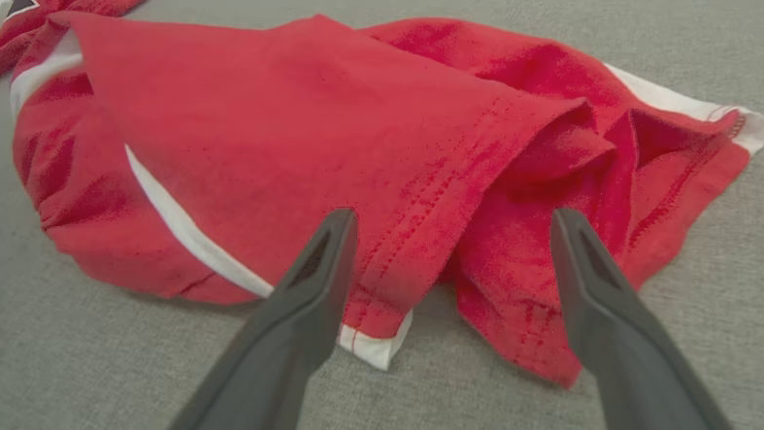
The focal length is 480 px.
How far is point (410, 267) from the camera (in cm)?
13.0
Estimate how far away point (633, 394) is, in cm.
6.5
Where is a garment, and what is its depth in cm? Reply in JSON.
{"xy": [204, 135], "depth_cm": 15.2}
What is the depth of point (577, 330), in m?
0.083
